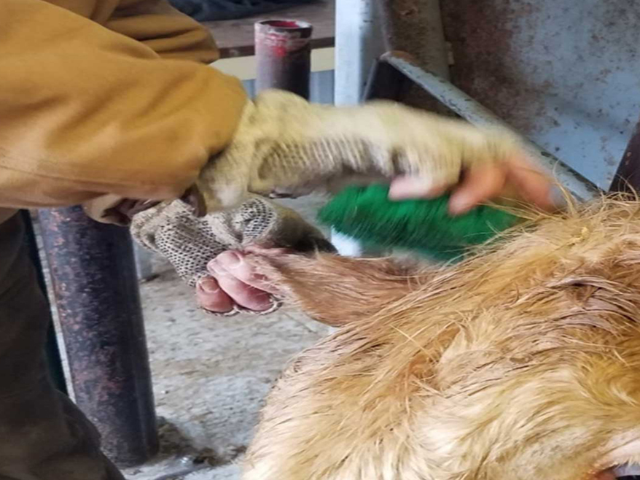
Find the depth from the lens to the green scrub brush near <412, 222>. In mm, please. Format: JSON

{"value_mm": 1071}

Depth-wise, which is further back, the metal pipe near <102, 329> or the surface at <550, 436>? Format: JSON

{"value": "metal pipe near <102, 329>"}

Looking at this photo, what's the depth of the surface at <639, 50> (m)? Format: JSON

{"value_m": 1.994}

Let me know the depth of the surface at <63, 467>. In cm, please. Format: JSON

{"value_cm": 145.2}

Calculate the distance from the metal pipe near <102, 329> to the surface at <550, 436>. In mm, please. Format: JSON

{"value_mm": 1047}

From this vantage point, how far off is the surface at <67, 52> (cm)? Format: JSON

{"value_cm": 99.7}

